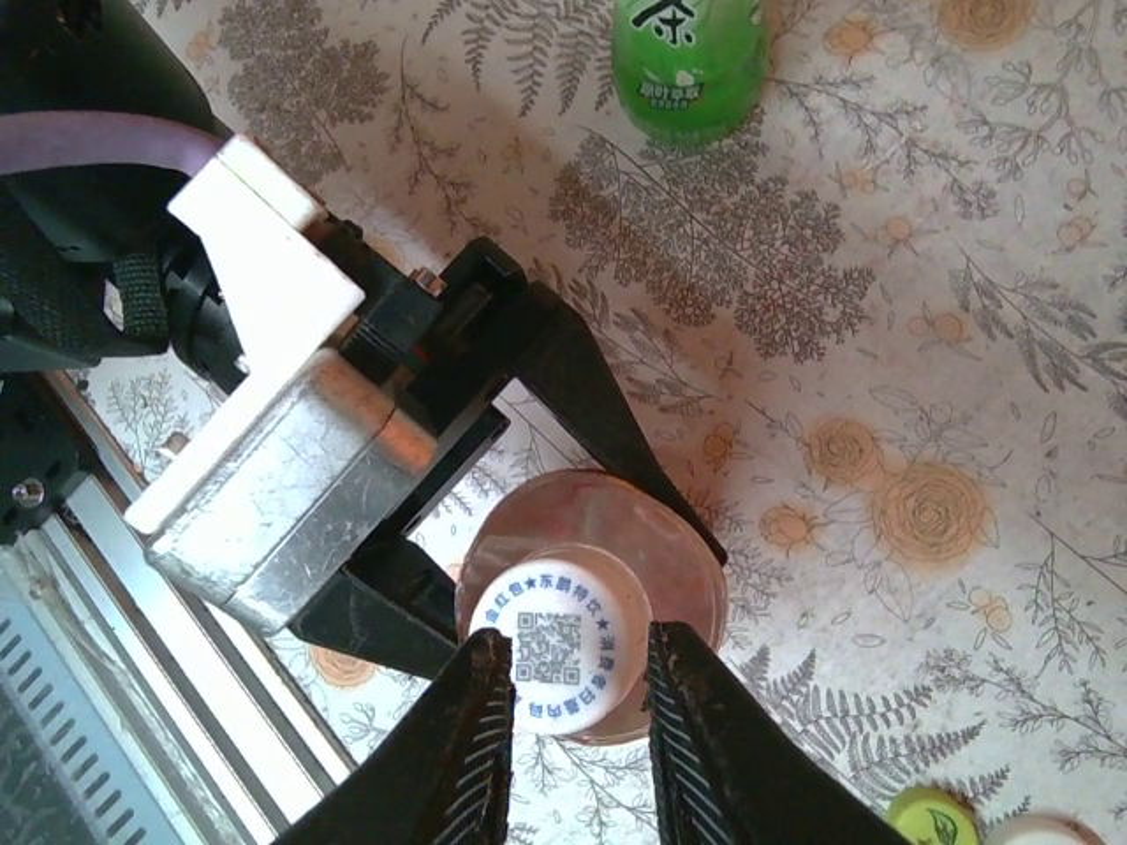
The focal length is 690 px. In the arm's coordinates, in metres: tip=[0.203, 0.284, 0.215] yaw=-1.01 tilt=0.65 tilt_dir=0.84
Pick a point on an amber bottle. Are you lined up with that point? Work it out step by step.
Amber bottle: pixel (687, 595)
Spot straight below the gripper: (599, 642)
Gap right in the picture ≈ 0.012 m
Gap up in the picture ≈ 0.003 m
Picture right, in the arm's axes = (cos(yaw), sin(yaw)) = (cos(-1.01), sin(-1.01)) = (0.532, -0.847)
Picture up, in the arm's axes = (-sin(yaw), cos(yaw)) = (0.847, 0.532)
Move = gap right * picture right + gap up * picture up = 0.012 * (0.532, -0.847) + 0.003 * (0.847, 0.532) = (0.009, -0.009) m
Target = tip + move = (0.203, 0.284) + (0.009, -0.009) = (0.212, 0.275) m
Distance to move = sqrt(0.009^2 + (-0.009)^2) = 0.013 m
Lined up (within 0.02 m)? 0.013 < 0.02, so yes
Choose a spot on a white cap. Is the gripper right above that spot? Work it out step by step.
White cap: pixel (569, 650)
Spot straight below the gripper: (599, 642)
Gap right in the picture ≈ -0.005 m
Gap up in the picture ≈ 0.000 m
Picture right, in the arm's axes = (cos(yaw), sin(yaw)) = (cos(-1.01), sin(-1.01)) = (0.532, -0.847)
Picture up, in the arm's axes = (-sin(yaw), cos(yaw)) = (0.847, 0.532)
Move = gap right * picture right + gap up * picture up = -0.005 * (0.532, -0.847) + 0.000 * (0.847, 0.532) = (-0.003, 0.004) m
Target = tip + move = (0.203, 0.284) + (-0.003, 0.004) = (0.200, 0.288) m
Distance to move = sqrt((-0.003)^2 + 0.004^2) = 0.005 m
Lined up (within 0.02 m)? 0.005 < 0.02, so yes
